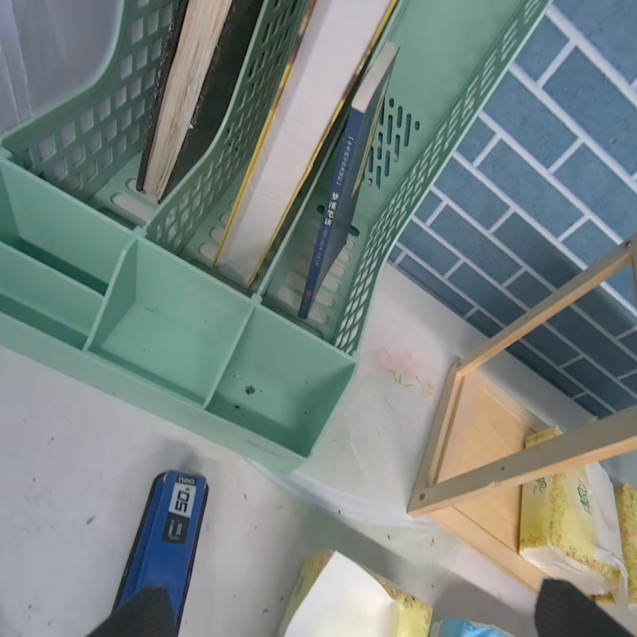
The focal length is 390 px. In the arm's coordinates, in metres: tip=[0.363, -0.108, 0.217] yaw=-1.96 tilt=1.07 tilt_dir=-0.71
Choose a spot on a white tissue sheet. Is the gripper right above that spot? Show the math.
White tissue sheet: at (340, 633)
Spot straight below the gripper: (196, 600)
Gap right in the picture ~ 0.081 m
Gap up in the picture ~ -0.018 m
Picture right, in the arm's axes = (cos(yaw), sin(yaw)) = (cos(-1.96), sin(-1.96)) = (-0.379, -0.925)
Picture up, in the arm's axes = (-sin(yaw), cos(yaw)) = (0.925, -0.379)
Move = gap right * picture right + gap up * picture up = 0.081 * (-0.379, -0.925) + (-0.018) * (0.925, -0.379) = (-0.047, -0.068) m
Target = tip + move = (0.363, -0.108) + (-0.047, -0.068) = (0.316, -0.176) m
Distance to move = sqrt((-0.047)**2 + (-0.068)**2) = 0.083 m
Lined up (within 0.02 m)? 0.083 >= 0.02, so no
